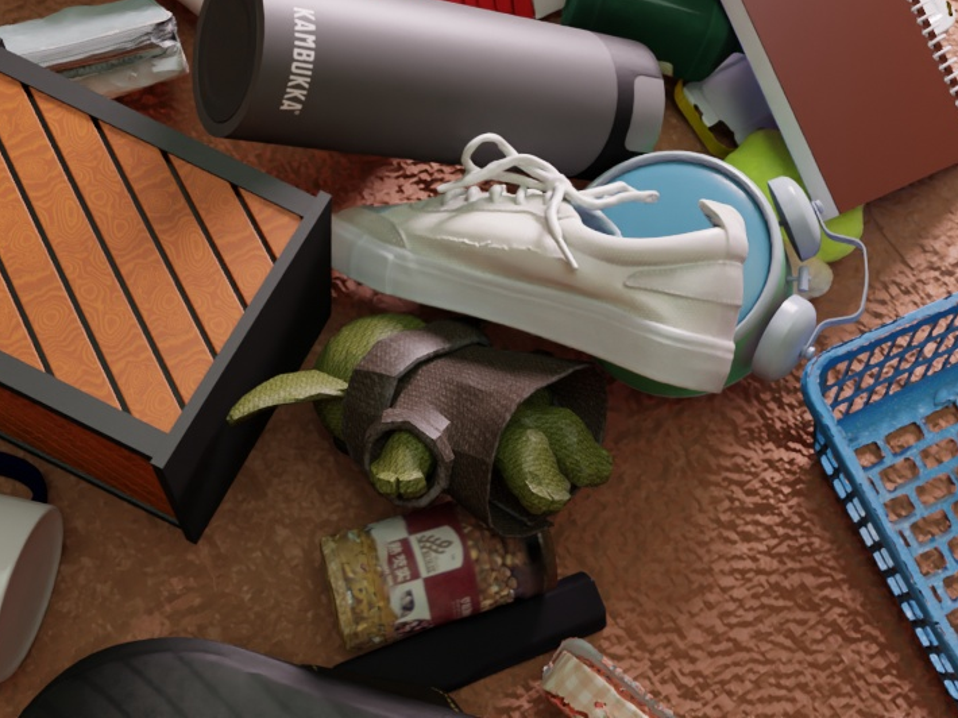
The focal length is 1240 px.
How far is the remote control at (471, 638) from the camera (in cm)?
60.5
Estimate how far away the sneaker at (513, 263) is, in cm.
61.0
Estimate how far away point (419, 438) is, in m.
0.547
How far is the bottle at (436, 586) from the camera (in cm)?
60.0
